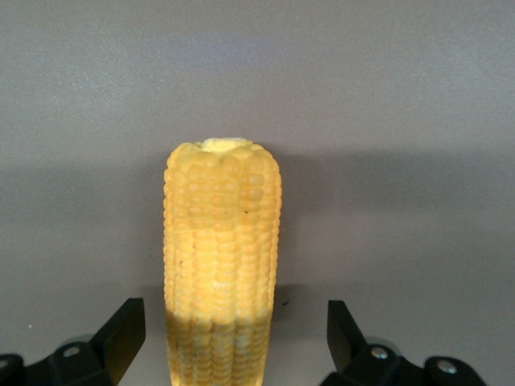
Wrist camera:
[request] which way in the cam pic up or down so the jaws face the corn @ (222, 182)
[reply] up
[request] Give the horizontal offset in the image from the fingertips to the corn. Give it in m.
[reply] left by 0.003 m
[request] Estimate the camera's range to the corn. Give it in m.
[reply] 0.114 m
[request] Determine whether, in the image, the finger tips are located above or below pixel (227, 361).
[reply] above
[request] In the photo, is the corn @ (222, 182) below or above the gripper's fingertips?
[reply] above
